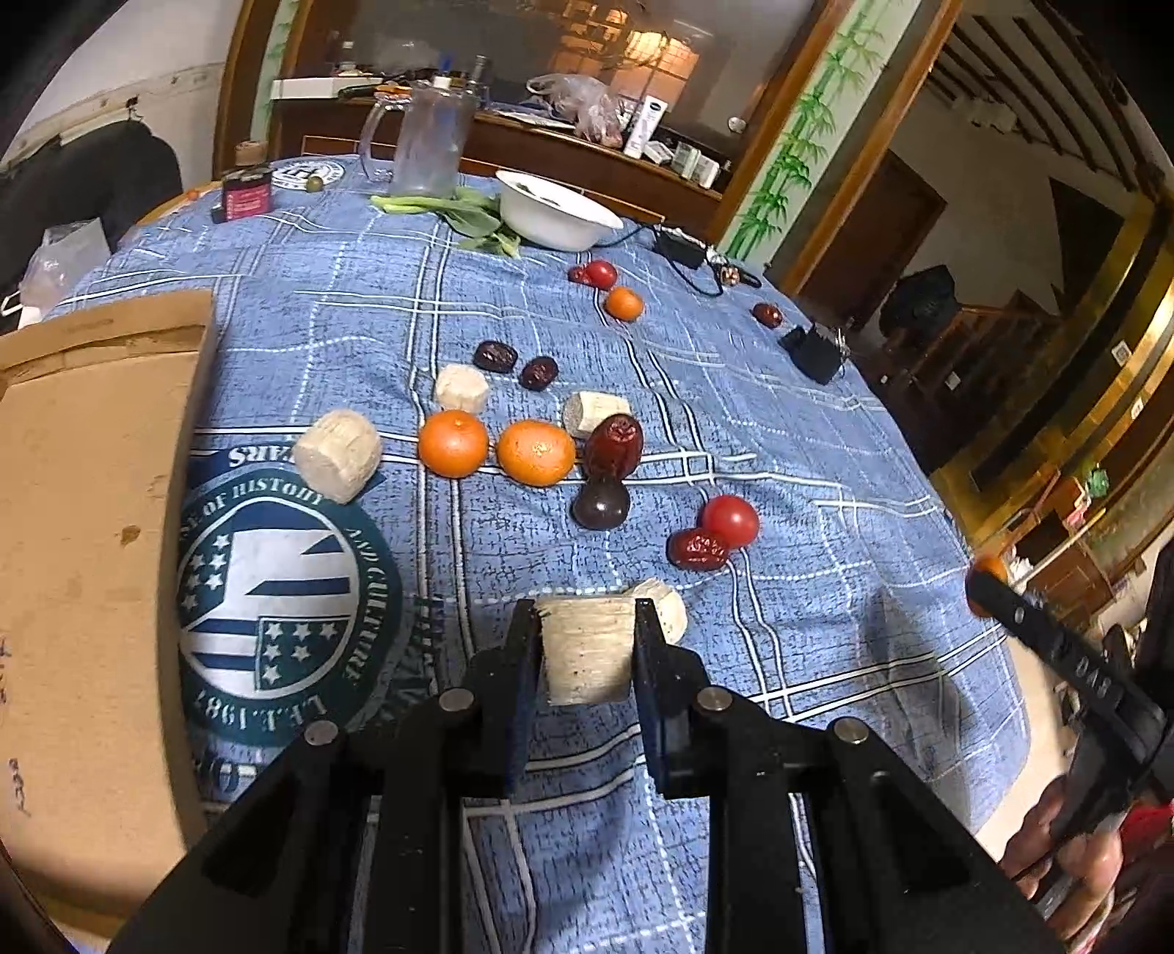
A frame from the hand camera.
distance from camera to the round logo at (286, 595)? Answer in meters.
0.14 meters or so.
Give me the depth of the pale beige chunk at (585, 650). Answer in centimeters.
Approximately 11 centimeters.
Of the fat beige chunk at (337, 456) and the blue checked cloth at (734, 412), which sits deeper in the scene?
That would be the blue checked cloth.
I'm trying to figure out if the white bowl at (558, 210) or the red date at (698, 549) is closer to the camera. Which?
The red date is the nearer one.
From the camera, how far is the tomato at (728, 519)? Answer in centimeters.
Maybe 23 centimeters.
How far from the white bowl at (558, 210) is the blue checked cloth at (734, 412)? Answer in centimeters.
Estimated: 25 centimeters.
